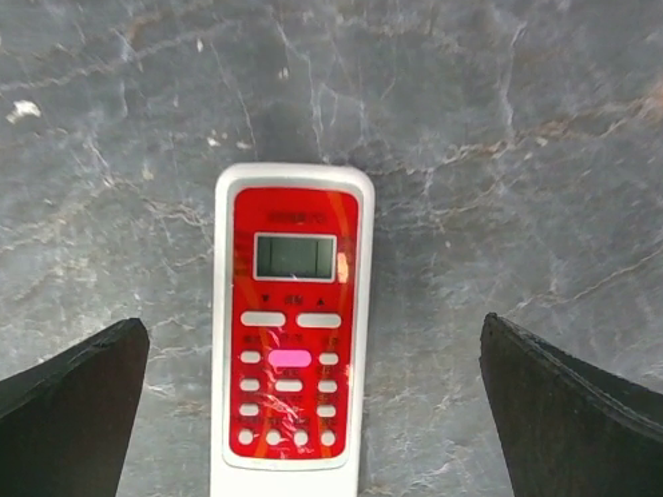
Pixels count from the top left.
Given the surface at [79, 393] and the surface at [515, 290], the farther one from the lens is the surface at [515, 290].
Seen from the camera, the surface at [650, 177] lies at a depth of 8.8 inches.
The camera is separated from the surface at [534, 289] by 8.8 inches.
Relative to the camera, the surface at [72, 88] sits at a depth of 7.8 inches.
